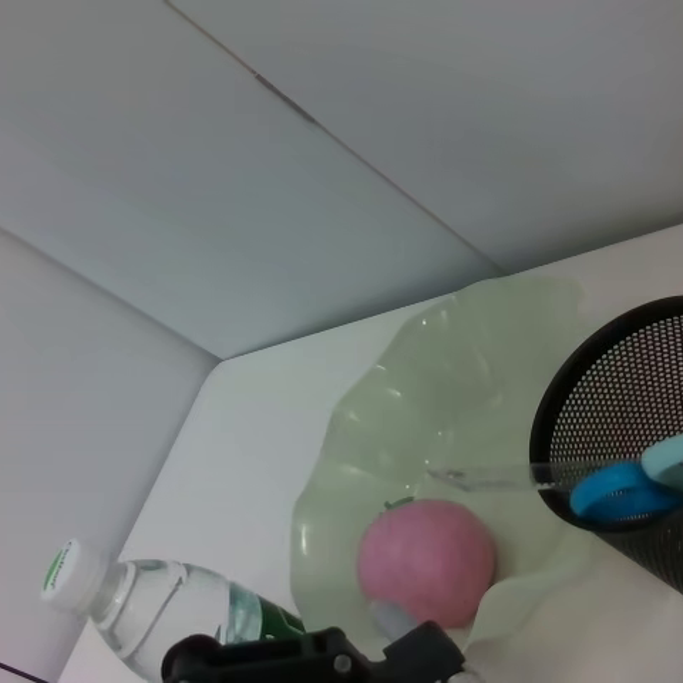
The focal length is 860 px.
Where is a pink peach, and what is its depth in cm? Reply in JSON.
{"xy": [424, 559], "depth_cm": 39.6}
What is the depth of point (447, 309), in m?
0.49
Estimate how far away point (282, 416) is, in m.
0.72
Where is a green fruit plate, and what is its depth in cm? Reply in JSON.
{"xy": [453, 370], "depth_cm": 49.5}
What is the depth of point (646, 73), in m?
0.40
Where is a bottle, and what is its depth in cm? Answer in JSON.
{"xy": [154, 605], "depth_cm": 40.2}
